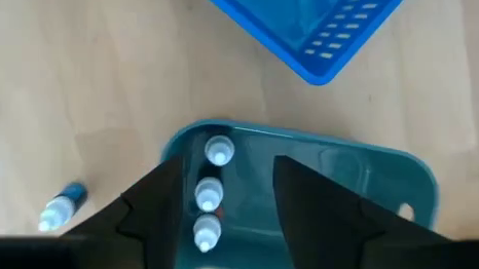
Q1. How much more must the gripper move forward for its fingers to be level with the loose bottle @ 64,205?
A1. 9.0cm

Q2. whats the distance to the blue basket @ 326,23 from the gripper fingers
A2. 15.4cm

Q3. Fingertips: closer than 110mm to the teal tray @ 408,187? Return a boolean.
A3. false

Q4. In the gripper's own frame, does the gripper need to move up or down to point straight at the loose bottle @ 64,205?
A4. down

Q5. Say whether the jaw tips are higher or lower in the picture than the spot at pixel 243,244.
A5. higher

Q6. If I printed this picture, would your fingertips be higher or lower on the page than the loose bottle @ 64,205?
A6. higher

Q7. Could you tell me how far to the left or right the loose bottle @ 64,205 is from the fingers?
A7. left: 10.2cm

